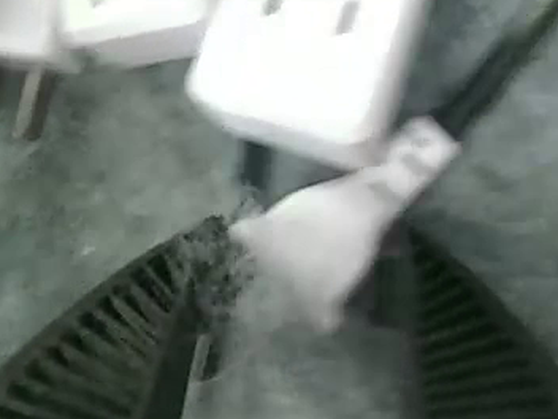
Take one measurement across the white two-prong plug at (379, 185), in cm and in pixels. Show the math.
Actual span ≈ 3.9 cm
Opposite edges: (279, 280), (441, 127)
Span in pixels = √((441 − 279)² + (280 − 127)²) = 223 px
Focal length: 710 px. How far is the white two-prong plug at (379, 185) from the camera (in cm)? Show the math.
Distance = focal length × actual span / span in pixels = 710 × 3.9 / 223 = 12.4 cm
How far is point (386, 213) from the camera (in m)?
0.124
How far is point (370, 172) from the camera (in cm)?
12.5
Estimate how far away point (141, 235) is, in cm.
14.3
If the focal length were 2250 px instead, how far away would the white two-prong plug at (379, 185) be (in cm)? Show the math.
Distance = focal length × actual span / span in pixels = 2250 × 3.9 / 223 = 39.3 cm
